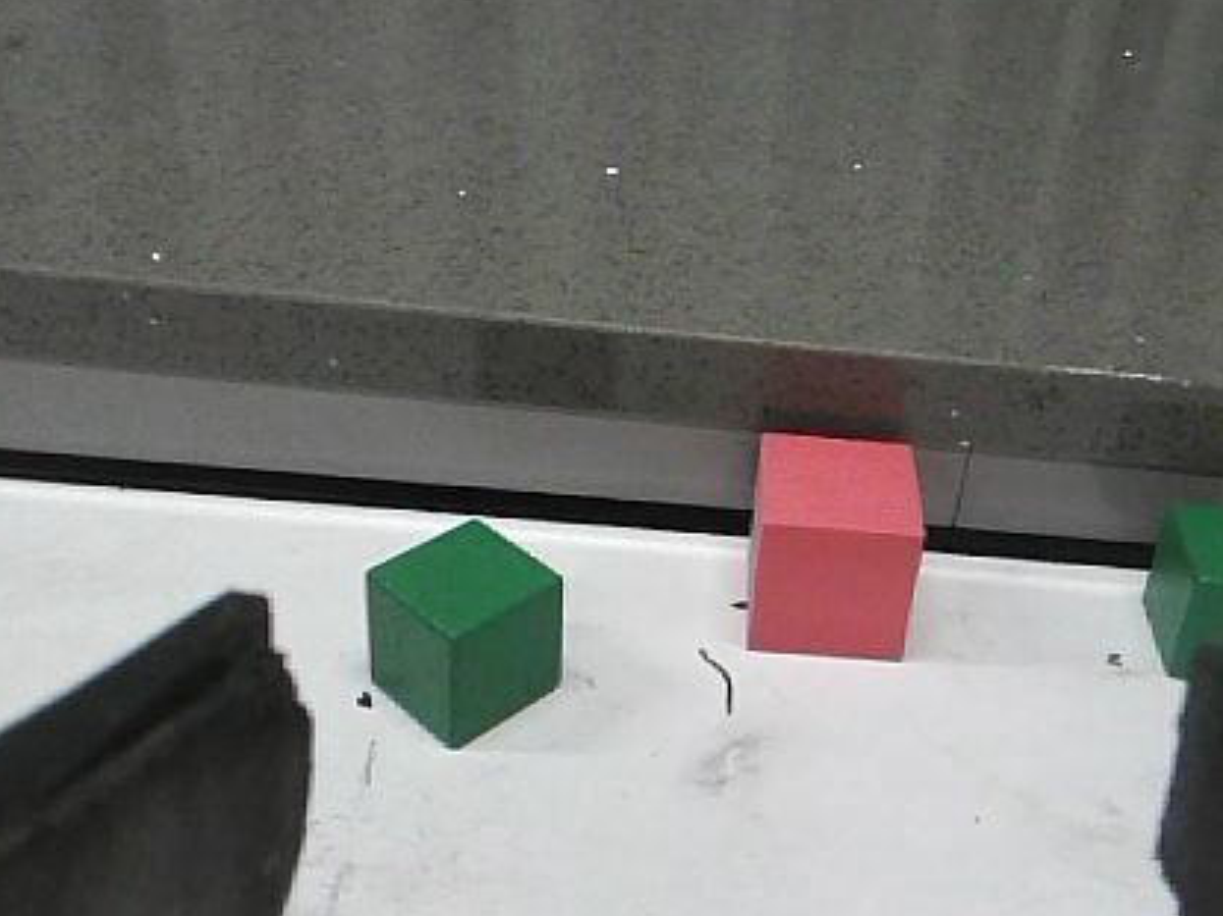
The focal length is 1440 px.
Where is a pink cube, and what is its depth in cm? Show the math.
Position in the image: (838, 531)
Edge pixels: (829, 651), (844, 440)
Size in pixels = √((844 - 829)² + (651 - 440)²) = 212 px
Real size ≈ 8.0 cm
Distance from the camera = focal length · real size / size in pixels = 1440 · 8.0 / 212 = 54.3 cm
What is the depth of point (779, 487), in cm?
53.0
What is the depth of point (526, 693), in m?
0.500
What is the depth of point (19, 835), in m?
0.075
